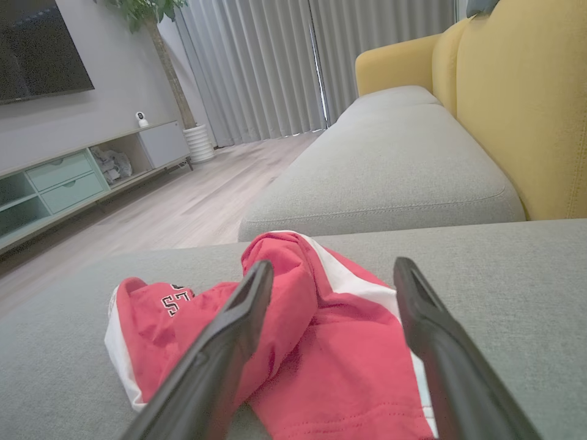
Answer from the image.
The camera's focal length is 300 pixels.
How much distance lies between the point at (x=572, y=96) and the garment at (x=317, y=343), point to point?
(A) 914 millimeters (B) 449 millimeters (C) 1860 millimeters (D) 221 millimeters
(B) 449 millimeters
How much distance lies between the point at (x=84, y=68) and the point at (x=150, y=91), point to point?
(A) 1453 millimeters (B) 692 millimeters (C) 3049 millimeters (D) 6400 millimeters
(B) 692 millimeters
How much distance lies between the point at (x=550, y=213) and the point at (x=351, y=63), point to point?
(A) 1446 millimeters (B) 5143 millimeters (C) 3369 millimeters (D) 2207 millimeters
(C) 3369 millimeters
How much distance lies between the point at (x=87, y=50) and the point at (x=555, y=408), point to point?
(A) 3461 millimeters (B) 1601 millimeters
(A) 3461 millimeters
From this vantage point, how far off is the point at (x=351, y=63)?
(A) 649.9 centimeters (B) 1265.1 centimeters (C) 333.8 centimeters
(C) 333.8 centimeters
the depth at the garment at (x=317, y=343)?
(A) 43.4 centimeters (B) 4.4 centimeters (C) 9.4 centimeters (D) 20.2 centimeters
(D) 20.2 centimeters
